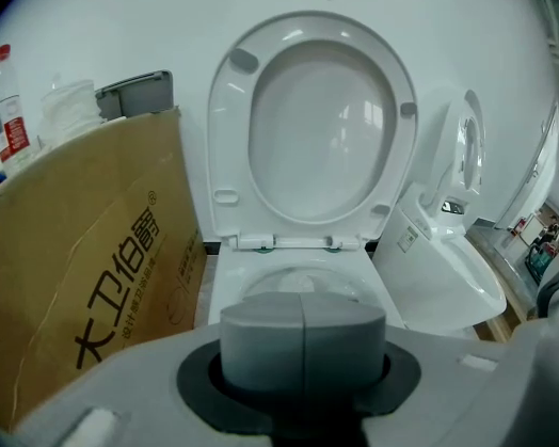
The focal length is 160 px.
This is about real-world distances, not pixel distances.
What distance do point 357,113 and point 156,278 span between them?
0.544m

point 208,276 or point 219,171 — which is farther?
point 208,276

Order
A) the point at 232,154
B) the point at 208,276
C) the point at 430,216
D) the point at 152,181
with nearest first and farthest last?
the point at 232,154 → the point at 152,181 → the point at 430,216 → the point at 208,276

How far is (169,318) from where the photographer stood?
0.362 metres

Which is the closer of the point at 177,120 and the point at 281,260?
the point at 281,260

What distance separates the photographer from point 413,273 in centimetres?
49.9

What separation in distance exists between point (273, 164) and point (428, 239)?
0.597 meters

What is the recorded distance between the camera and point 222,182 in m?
0.245

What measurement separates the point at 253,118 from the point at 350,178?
0.191 meters

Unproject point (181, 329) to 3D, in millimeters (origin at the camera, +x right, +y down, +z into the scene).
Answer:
(-324, 332, 420)

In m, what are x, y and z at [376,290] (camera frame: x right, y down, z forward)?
(0.205, 0.142, 0.289)

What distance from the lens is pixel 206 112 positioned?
0.190 m

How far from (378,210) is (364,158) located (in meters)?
0.112

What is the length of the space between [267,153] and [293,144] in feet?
0.142

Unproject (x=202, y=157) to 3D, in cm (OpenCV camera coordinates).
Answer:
(-26.5, -22.8, 51.6)

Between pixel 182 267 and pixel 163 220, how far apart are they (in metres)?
0.189

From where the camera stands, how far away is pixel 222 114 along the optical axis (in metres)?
0.195

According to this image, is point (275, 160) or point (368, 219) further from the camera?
point (368, 219)

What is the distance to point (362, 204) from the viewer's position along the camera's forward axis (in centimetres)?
28.3

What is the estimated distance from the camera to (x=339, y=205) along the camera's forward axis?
0.304 meters

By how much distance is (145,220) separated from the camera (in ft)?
1.033

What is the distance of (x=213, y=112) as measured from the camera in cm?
19.2

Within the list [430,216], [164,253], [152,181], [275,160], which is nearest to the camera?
[275,160]
